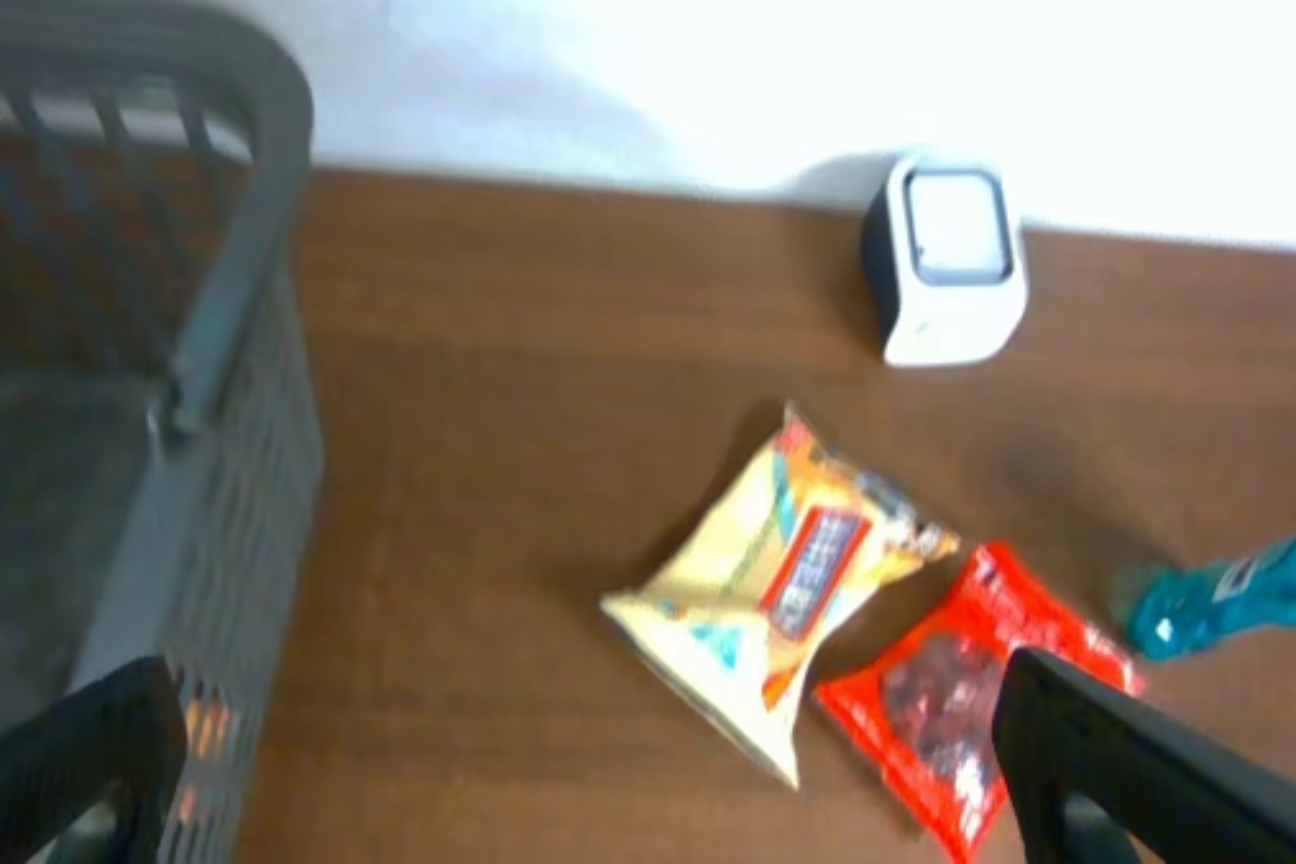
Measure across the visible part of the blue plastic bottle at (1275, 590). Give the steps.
Real size ≈ 3.7 cm
Opposite edges: (1263, 552), (1287, 625)
Size in pixels = √((1287 - 1263)² + (625 - 552)²) = 77 px
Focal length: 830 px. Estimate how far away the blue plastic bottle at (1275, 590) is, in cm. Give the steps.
Distance = focal length · real size / size in pixels = 830 · 3.7 / 77 = 39.9 cm
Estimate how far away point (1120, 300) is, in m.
0.641
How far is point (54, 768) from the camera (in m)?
0.073
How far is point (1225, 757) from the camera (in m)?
0.070
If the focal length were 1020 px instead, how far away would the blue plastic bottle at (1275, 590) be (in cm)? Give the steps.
Distance = focal length · real size / size in pixels = 1020 · 3.7 / 77 = 49.0 cm
